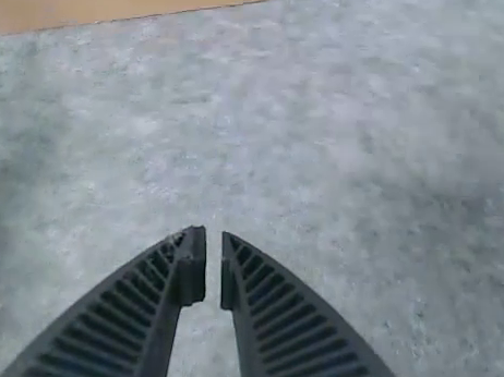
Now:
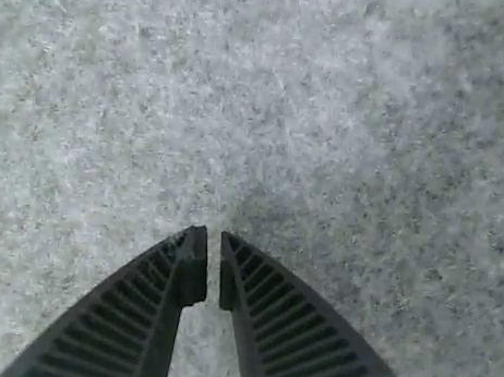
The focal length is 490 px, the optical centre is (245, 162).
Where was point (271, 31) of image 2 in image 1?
[319, 183]
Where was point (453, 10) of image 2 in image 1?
[418, 187]
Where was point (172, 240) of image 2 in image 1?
on the gripper
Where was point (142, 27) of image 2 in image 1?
[251, 170]
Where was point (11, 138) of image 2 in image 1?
[176, 220]
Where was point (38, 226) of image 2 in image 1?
hidden
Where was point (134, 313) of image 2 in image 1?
on the gripper
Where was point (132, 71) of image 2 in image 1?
[243, 193]
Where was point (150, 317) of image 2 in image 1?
on the gripper
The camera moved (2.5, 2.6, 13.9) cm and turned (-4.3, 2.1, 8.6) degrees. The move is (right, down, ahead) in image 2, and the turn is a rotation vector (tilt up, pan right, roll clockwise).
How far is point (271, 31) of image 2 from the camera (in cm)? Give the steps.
Same point in image 1: (319, 183)
Lens distortion: small
With the camera's turn undone = (319, 183) rotated by (4.3, -2.1, -8.6) degrees = (300, 136)
Parallax in y = 136 - 31 = 105 px
Pixels from centre = 136 - 162 = -26 px
Depth = (focal length * move down - pixels from centre * move ahead) / parallax = (490 * 2.6 - (-26) * 13.9) / 105 = (1274 - (-361.4)) / 105 = 1635.4 / 105 = 15.6 cm
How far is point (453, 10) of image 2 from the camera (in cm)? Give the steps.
Same point in image 1: (418, 187)
Lens distortion: small
With the camera's turn undone = (418, 187) rotated by (4.3, -2.1, -8.6) degrees = (397, 126)
Parallax in y = 126 - 10 = 116 px
Pixels from centre = 126 - 162 = -36 px
Depth = (focal length * move down - pixels from centre * move ahead) / parallax = (490 * 2.6 - (-36) * 13.9) / 116 = (1274 - (-500.4)) / 116 = 1774.4 / 116 = 15.3 cm
